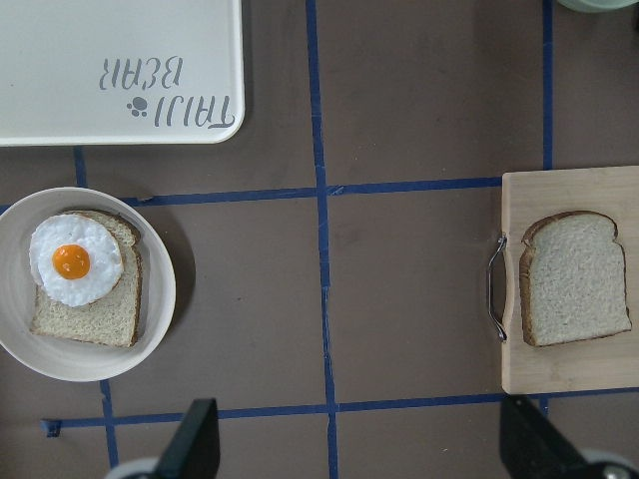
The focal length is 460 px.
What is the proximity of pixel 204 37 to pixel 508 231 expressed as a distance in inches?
14.32

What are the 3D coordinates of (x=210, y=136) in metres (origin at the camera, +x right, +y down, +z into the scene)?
(-0.112, -0.104, 0.468)

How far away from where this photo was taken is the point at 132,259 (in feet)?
1.544

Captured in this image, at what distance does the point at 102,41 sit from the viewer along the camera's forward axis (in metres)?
0.457

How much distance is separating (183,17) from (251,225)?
215mm

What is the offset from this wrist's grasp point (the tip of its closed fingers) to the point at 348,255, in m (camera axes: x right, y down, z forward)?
(0.017, -0.040, 0.332)

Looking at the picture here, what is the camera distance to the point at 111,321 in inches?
18.77

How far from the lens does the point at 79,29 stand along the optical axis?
0.454 meters

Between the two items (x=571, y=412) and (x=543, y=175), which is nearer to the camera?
(x=543, y=175)

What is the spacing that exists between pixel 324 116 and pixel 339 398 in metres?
0.304

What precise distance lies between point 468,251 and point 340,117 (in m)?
0.196

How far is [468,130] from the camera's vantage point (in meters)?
0.477

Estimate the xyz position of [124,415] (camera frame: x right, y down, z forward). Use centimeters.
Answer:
(-21.7, 19.4, 51.0)

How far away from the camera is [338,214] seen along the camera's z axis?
1.593ft

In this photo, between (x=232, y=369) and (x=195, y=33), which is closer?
(x=195, y=33)

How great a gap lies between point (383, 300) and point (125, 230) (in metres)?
0.276

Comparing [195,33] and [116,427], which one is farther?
[116,427]

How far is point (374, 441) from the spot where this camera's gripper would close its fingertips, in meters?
0.399

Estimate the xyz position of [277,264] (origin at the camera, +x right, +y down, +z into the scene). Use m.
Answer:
(-0.047, 0.027, 0.491)

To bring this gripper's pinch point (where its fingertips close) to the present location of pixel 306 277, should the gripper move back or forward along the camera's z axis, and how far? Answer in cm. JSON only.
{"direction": "forward", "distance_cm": 33.4}

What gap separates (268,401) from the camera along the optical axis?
0.510m

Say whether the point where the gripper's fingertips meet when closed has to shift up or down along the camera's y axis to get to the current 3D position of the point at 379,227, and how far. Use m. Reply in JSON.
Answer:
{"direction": "up", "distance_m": 0.071}

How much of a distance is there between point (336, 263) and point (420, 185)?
12.0 centimetres

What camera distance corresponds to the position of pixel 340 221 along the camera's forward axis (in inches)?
19.16

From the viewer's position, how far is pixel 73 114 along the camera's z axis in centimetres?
46.5
